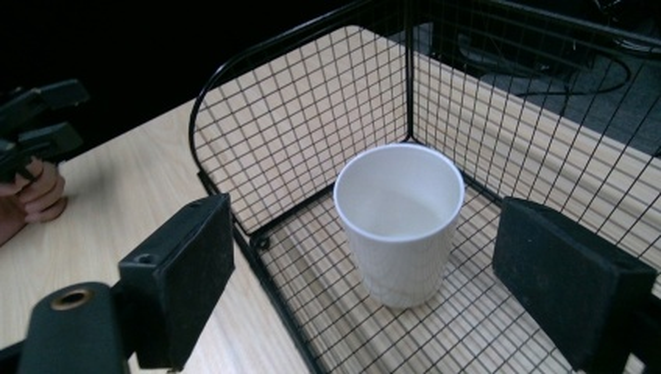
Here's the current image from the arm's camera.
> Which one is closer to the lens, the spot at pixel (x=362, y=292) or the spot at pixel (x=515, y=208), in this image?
spot at pixel (x=515, y=208)
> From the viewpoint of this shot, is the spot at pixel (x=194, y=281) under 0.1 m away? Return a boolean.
true
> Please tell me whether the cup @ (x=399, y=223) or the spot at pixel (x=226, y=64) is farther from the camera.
cup @ (x=399, y=223)
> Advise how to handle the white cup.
Grip it gently to avoid crushing it.
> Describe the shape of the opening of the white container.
The opening is round.
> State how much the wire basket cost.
Can't tell from the photo.
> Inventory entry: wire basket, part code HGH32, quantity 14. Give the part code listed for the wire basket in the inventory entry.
HGH32
